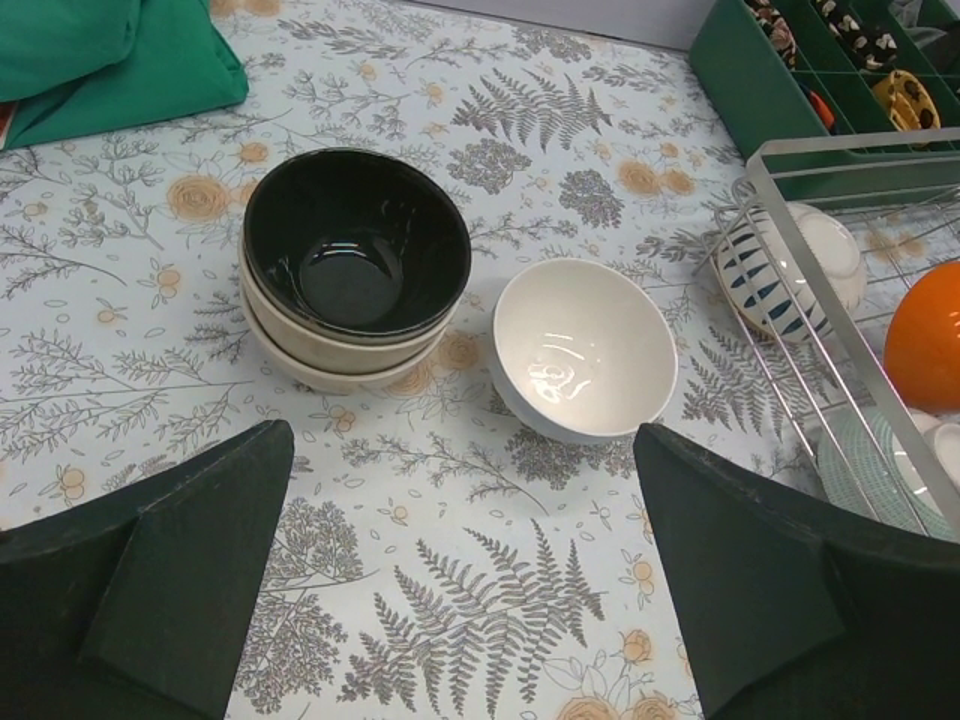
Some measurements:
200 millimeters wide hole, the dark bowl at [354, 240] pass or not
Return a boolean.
true

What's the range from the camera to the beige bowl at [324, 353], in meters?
0.282 meters.

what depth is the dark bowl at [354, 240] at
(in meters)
0.333 meters or so.

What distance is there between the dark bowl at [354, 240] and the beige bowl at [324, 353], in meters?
Looks like 0.083 meters.

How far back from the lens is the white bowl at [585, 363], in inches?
The white bowl at [585, 363] sits about 15.3 inches away.

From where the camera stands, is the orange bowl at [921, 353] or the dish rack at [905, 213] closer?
the orange bowl

